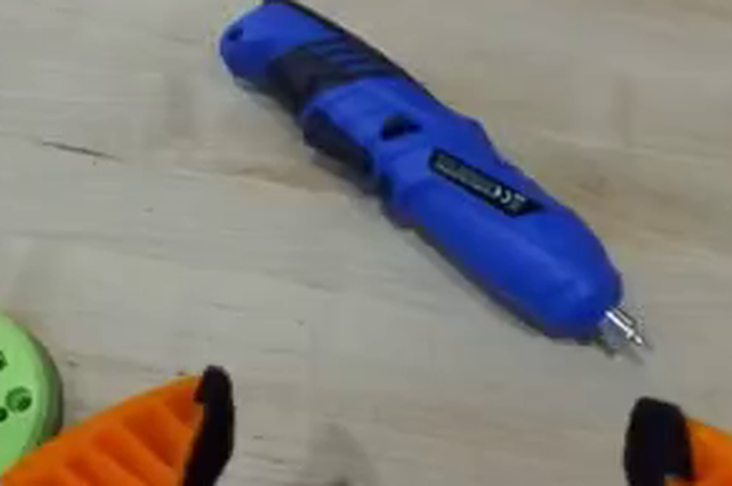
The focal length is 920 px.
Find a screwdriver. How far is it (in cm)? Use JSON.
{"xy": [429, 164], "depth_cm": 37.3}
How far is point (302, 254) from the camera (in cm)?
40.1
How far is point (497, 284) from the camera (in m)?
0.379
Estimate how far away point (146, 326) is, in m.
0.386
